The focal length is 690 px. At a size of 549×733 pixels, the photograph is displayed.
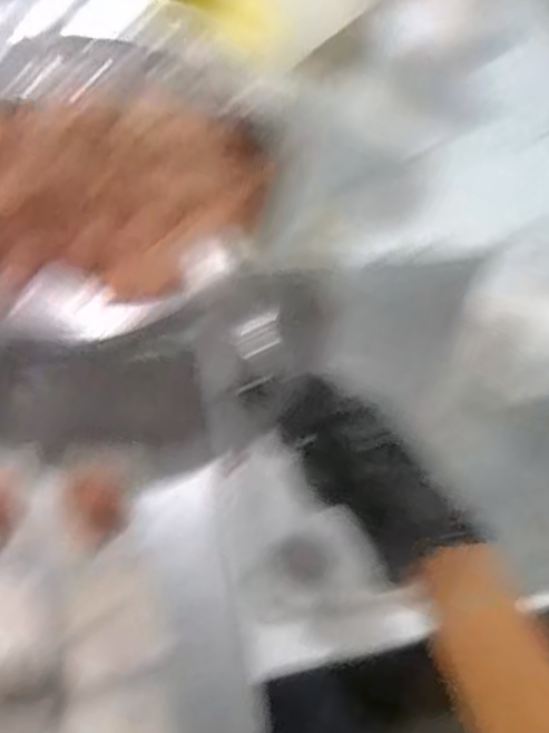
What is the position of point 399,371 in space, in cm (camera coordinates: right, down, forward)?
(10.9, 0.8, 61.4)

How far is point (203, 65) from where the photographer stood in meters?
0.66

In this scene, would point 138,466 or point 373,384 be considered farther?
point 373,384

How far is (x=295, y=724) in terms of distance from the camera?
1.656 feet

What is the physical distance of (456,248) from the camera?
70.3cm

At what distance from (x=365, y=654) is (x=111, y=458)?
0.25m

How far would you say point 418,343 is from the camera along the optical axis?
0.61m

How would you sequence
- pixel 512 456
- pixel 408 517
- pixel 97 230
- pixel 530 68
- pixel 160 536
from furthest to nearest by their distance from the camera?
1. pixel 530 68
2. pixel 97 230
3. pixel 512 456
4. pixel 160 536
5. pixel 408 517

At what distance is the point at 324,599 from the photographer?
0.50 metres

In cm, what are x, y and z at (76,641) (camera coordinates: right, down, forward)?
(-14.5, 19.9, 46.9)

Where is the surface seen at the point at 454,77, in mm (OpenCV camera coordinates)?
(190, -295, 811)

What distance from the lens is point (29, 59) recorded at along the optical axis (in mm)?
656

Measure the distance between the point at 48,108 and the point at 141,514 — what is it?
35.6cm

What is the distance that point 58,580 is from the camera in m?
0.50

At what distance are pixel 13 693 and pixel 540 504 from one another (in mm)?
441

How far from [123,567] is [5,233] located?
1.091 ft

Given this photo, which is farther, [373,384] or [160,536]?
[373,384]

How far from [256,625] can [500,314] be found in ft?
0.99

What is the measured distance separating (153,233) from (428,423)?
0.951 feet

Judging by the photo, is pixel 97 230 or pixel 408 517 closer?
pixel 408 517

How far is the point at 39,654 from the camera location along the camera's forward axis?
463mm

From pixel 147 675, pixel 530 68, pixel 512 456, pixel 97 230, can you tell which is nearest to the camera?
pixel 147 675

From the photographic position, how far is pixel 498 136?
788 mm
